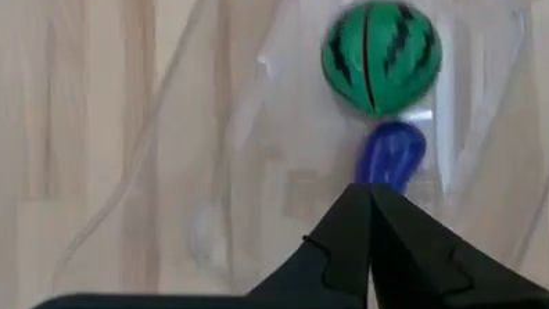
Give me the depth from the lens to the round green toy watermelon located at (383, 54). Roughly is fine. 21 cm
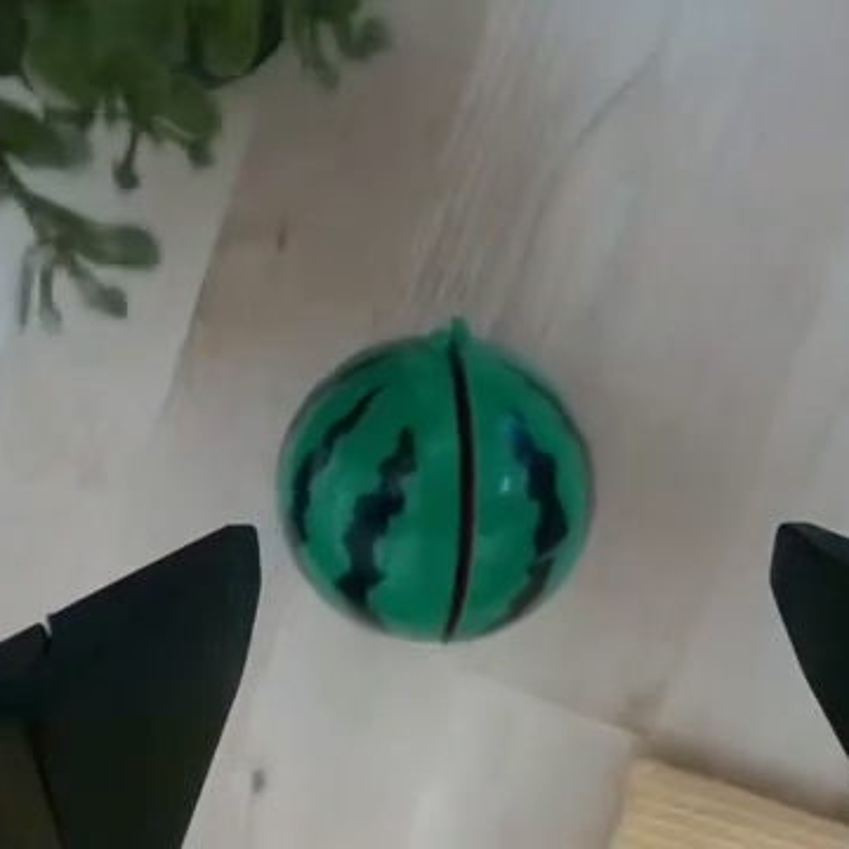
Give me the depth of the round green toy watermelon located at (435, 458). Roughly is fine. 13 cm
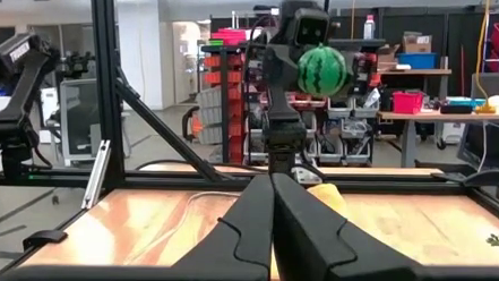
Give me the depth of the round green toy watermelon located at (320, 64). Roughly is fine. 47 cm
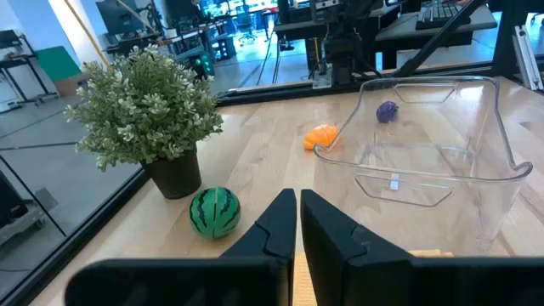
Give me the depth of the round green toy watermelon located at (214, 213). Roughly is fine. 31 cm
